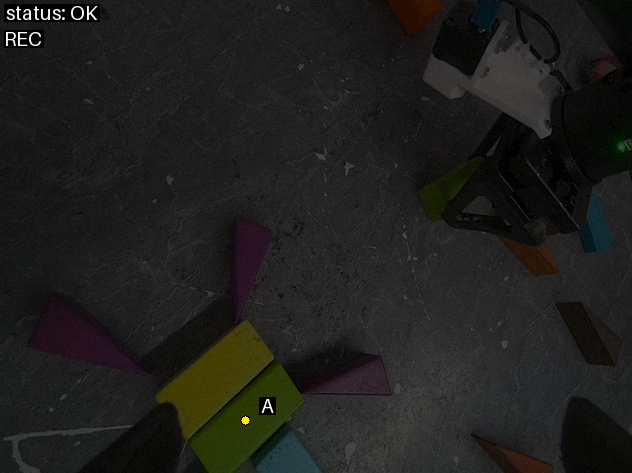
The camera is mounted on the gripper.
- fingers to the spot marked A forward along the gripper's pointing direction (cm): 8.4
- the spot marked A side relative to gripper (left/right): left
